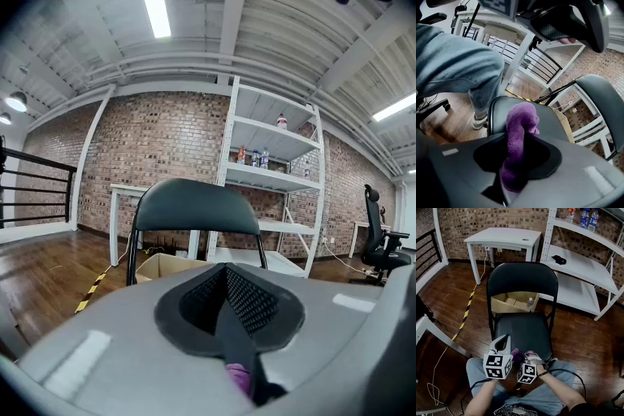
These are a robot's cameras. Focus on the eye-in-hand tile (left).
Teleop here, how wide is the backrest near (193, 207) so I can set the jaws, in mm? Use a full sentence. The width across the backrest near (193, 207) works out to 169 millimetres.
